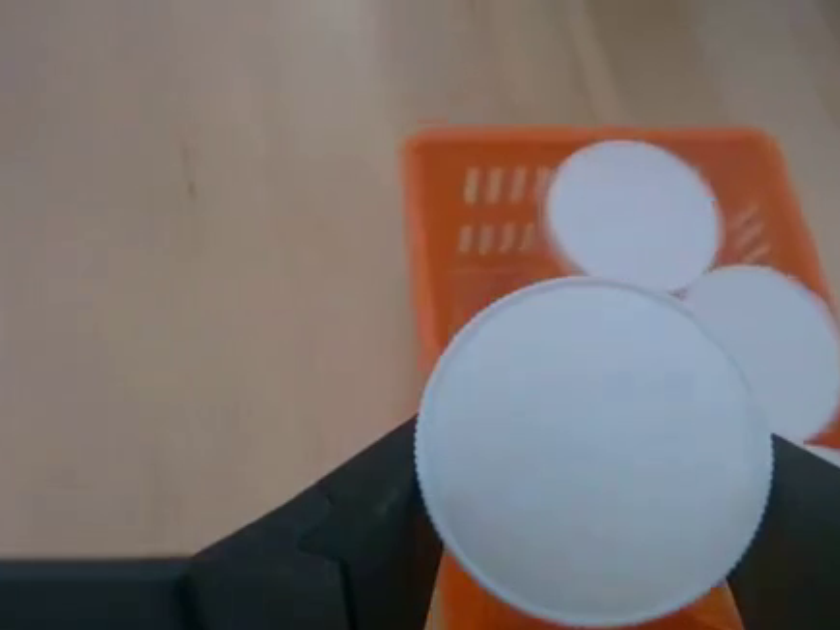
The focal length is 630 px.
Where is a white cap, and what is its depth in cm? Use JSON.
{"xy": [593, 437], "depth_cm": 8.3}
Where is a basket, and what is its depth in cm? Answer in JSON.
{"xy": [477, 172], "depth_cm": 17.8}
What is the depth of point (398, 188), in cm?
22.2
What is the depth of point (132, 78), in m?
0.220
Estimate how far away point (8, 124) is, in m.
0.206
